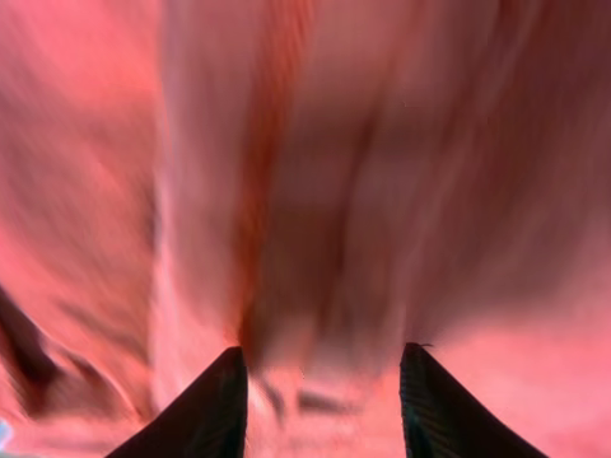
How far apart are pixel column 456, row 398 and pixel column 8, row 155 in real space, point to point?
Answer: 9.9 cm
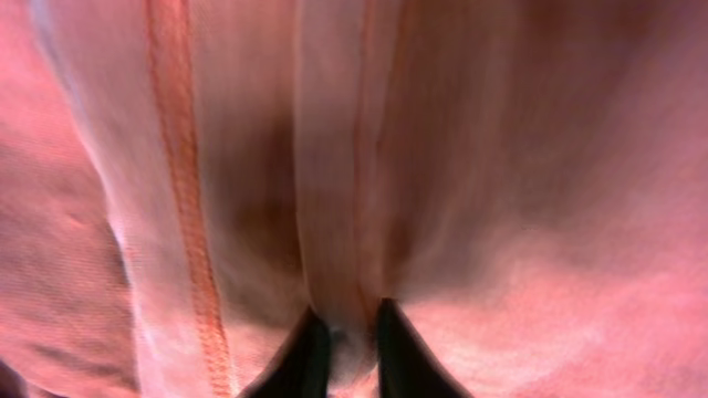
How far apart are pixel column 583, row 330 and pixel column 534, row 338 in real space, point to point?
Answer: 1.5 cm
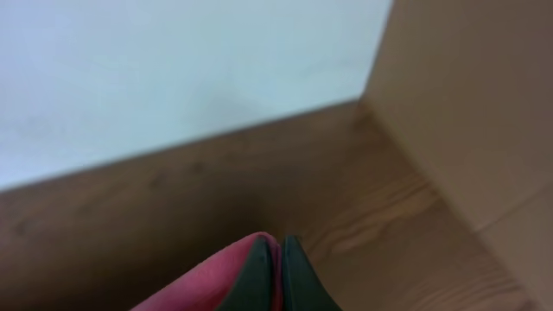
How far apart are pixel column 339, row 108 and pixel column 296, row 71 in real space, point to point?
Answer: 17.9 cm
